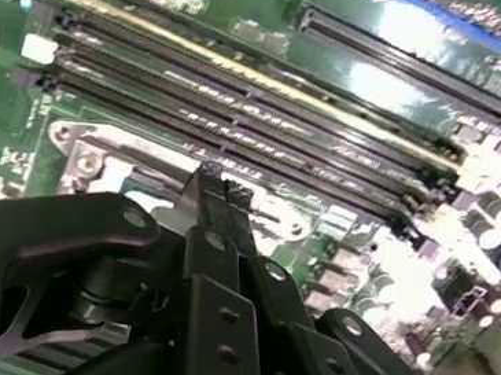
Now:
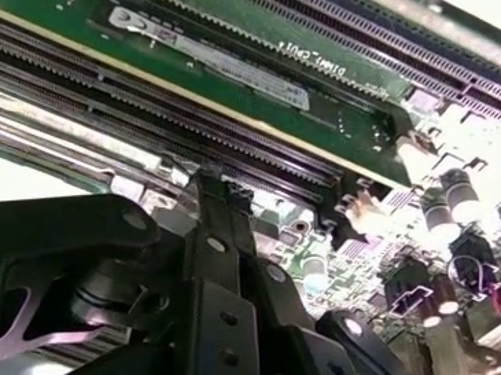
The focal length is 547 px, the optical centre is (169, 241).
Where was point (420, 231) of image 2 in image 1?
[468, 243]
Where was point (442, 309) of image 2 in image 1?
[494, 308]
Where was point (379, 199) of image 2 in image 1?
[451, 203]
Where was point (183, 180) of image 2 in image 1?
[287, 207]
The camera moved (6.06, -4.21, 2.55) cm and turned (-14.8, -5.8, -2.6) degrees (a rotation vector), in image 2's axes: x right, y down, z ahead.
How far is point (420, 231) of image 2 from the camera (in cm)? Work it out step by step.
Match in image 1: (468, 243)
Lens distortion: small
Corrected for the turn = (468, 243) rotated by (14.8, 5.8, 2.6) degrees = (558, 110)
Shift in x = 558 − 420 = 138 px
Pixels from centre = 558 − 169 = 389 px
Depth = (focal length × move right − pixels from centre × move ahead) / shift = (547 × 6.06 − 389 × 2.55) / 138 = (3314.82 − 991.95) / 138 = 2322.87 / 138 = 16.8 cm
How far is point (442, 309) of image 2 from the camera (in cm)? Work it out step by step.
Match in image 1: (494, 308)
Lens distortion: small
Corrected for the turn = (494, 308) rotated by (14.8, 5.8, 2.6) degrees = (573, 183)
Shift in x = 573 − 442 = 131 px
Pixels from centre = 573 − 169 = 404 px
Depth = (focal length × move right − pixels from centre × move ahead) / shift = (547 × 6.06 − 404 × 2.55) / 131 = (3314.82 − 1030.2) / 131 = 2284.62 / 131 = 17.4 cm
